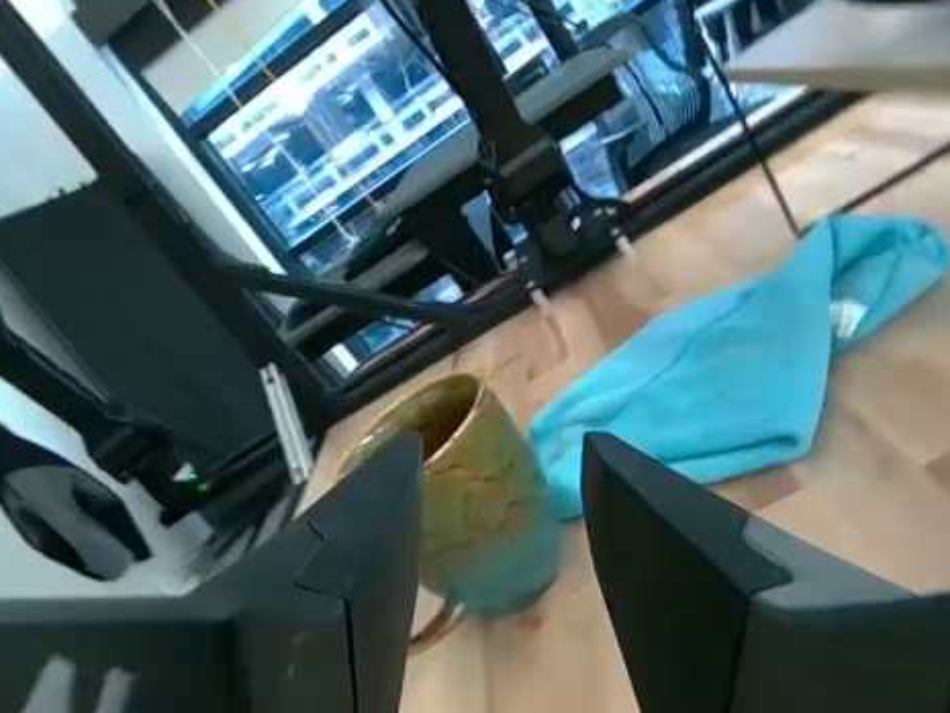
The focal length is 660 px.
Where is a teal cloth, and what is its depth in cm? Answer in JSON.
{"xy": [705, 393], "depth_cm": 39.3}
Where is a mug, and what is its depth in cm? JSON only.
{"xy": [491, 528], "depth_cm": 33.1}
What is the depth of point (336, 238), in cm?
376.4
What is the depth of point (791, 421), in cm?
34.4
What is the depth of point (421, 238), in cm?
115.2
